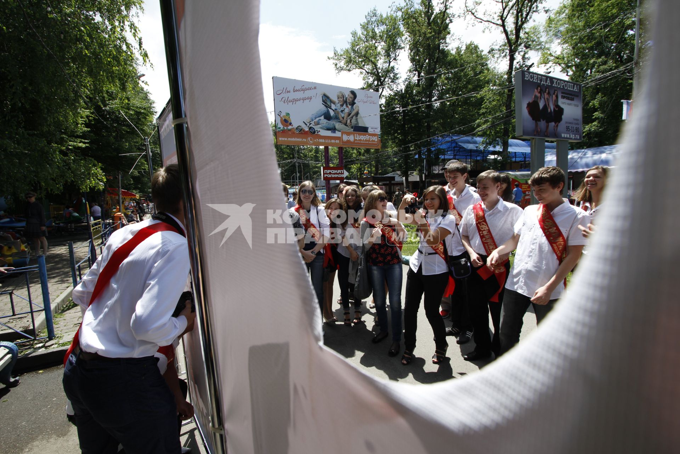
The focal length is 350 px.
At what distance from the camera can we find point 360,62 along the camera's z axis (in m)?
32.7

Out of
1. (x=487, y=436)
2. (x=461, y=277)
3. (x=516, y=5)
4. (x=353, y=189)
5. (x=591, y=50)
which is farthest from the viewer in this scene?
(x=516, y=5)

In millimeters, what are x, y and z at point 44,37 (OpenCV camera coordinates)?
(-7585, -4844, 8922)

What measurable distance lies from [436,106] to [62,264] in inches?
1150

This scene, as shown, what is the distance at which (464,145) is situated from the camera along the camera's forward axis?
33.1m

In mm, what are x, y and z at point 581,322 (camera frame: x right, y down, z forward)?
(244, 97, 352)

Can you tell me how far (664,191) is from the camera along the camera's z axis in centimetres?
29

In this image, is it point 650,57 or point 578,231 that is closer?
point 650,57

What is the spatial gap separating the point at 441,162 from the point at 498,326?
31.2 metres

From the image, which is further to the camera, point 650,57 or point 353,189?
point 353,189

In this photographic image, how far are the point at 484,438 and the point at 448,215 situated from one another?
3.18 metres

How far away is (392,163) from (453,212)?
35.6 metres

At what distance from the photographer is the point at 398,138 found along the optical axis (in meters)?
32.8

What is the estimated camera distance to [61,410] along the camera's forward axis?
127 inches

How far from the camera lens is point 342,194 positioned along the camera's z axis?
5070mm

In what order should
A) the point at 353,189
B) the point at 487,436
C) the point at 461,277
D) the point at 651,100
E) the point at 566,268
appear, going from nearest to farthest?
1. the point at 651,100
2. the point at 487,436
3. the point at 566,268
4. the point at 461,277
5. the point at 353,189

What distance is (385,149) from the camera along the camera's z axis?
3906cm

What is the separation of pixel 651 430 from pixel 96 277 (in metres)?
2.10

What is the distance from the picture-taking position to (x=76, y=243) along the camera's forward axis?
13.2 meters

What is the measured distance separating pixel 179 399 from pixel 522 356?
6.27ft

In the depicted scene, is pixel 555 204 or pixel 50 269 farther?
pixel 50 269

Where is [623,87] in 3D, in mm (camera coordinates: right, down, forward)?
(14377, -7076, 17672)

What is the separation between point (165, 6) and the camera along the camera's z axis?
111 cm
